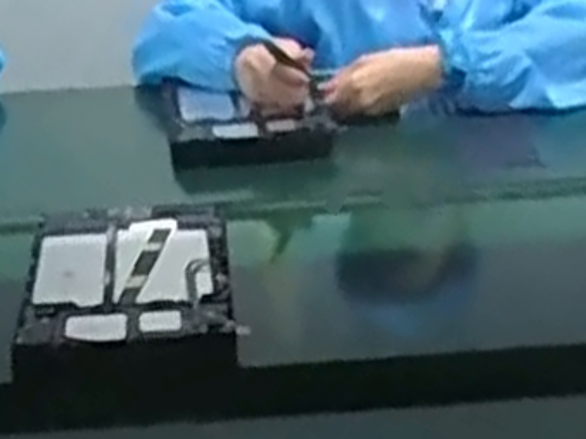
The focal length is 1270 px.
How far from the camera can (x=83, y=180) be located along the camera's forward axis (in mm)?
1497

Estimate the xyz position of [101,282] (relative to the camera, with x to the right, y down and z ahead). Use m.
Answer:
(-0.142, 0.046, 0.930)

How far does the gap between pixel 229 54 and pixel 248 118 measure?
0.346 feet

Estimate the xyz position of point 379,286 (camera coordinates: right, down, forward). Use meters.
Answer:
(0.113, 0.090, 1.702)

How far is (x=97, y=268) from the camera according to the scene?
94.5cm

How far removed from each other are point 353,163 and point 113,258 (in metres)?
0.327

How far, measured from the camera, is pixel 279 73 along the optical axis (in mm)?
1251

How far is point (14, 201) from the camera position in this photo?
1516 millimetres

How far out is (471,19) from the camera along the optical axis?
1.463 m

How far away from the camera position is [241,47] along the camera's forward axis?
132.7cm

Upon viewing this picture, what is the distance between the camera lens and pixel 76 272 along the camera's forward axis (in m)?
0.949

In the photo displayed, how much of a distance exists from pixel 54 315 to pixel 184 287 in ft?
0.324

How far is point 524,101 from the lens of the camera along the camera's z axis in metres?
1.309

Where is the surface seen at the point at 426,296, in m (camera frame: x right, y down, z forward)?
(0.177, 0.105, 1.725)

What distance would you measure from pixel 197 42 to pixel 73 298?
0.497m

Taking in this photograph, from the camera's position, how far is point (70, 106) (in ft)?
4.799
